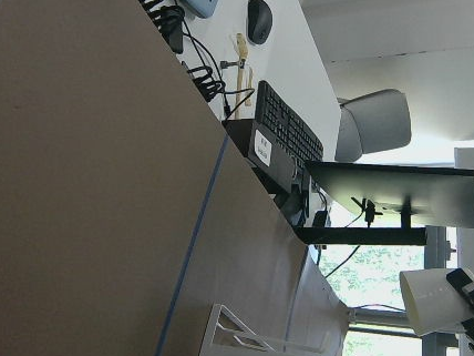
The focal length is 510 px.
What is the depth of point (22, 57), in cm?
45.8
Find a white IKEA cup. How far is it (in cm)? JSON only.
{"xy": [434, 305], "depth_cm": 63.6}
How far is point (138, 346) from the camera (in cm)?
58.1
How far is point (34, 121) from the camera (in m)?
0.467
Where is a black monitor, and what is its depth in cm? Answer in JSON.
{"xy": [415, 194], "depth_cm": 105.0}
